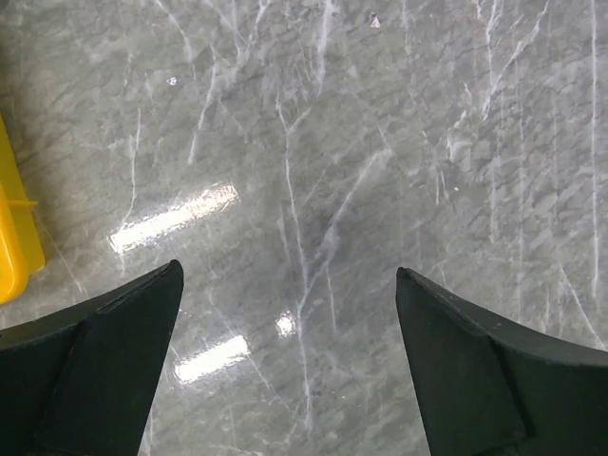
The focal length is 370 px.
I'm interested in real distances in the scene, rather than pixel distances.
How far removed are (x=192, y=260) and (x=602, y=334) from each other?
38.8 centimetres

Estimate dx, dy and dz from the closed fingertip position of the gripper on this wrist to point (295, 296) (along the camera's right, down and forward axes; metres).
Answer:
(0.000, 0.038, 0.163)

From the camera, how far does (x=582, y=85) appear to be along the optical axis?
342mm

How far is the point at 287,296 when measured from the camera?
1.023 ft

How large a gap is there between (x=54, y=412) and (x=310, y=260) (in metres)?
0.25

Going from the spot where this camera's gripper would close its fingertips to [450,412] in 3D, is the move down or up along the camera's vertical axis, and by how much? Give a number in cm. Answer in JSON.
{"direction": "down", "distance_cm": 2.9}

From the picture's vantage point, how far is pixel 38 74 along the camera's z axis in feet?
0.93

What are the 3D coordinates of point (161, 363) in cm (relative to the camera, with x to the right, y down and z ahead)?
(-4.8, 4.5, 12.6)

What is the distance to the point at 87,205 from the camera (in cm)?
28.9

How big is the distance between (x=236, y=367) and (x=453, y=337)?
9.86 inches

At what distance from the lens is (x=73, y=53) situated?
0.934 ft

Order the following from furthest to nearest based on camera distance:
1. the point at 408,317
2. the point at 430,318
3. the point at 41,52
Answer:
the point at 41,52 → the point at 408,317 → the point at 430,318

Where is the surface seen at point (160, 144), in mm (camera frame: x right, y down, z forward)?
(-114, -68, 295)

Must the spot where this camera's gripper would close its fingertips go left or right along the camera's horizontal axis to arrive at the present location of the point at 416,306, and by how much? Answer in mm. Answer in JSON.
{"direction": "right", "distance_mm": 44}

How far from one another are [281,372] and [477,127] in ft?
0.90

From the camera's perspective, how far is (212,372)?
0.31m

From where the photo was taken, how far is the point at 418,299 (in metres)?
0.12

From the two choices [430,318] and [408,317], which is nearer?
[430,318]

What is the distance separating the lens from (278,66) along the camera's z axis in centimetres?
30.5

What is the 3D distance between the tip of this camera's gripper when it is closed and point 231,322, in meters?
0.18

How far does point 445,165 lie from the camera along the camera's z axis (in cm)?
32.6

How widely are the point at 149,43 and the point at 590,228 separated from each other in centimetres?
42.3

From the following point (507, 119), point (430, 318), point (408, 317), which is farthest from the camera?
point (507, 119)

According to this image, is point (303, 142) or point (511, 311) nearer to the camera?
point (303, 142)

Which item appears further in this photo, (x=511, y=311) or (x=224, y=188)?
(x=511, y=311)

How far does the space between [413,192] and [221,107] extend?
177 millimetres

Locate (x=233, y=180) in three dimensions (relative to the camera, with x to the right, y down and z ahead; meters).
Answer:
(-0.057, -0.040, 0.303)
